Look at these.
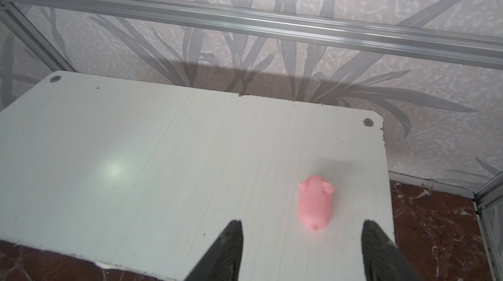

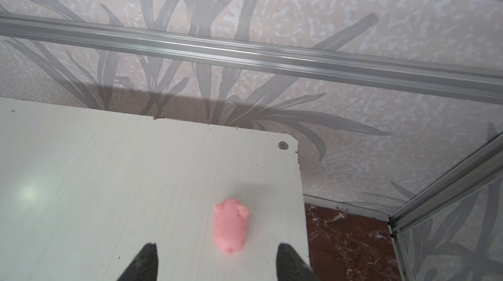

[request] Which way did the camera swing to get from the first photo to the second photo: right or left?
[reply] right
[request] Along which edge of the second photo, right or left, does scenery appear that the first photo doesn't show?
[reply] right
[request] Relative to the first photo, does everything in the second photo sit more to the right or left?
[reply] left
